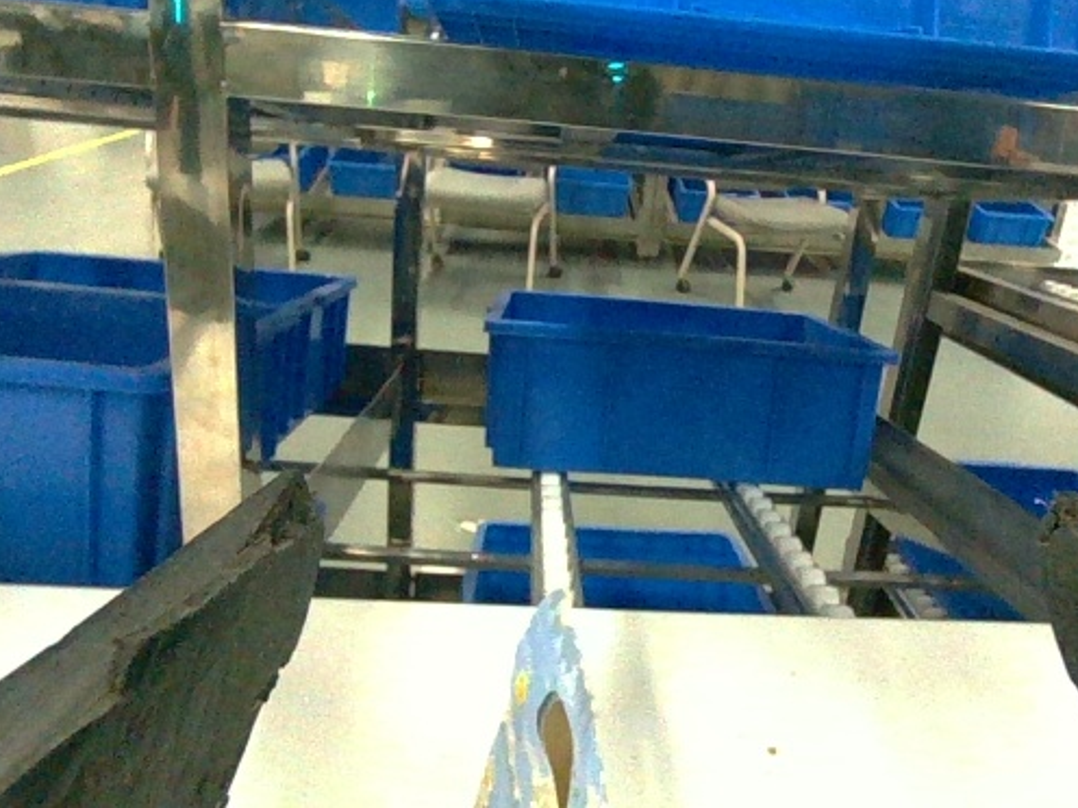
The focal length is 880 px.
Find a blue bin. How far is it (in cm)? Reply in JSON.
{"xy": [624, 385], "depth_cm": 99.2}
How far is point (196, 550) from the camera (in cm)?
8.3
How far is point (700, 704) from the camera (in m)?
0.510
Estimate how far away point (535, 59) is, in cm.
44.2
